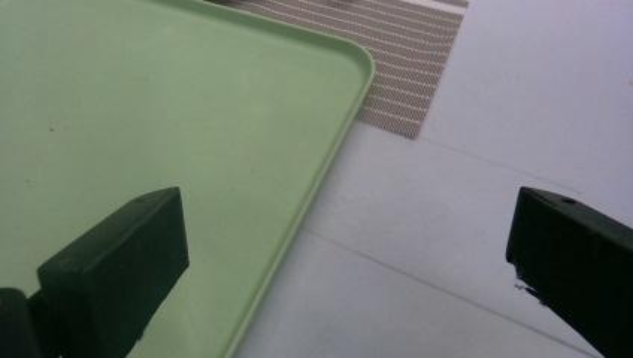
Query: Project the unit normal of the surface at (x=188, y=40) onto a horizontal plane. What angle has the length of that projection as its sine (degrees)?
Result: 1
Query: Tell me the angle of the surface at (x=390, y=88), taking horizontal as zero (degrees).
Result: 1
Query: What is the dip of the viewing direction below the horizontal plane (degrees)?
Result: 61
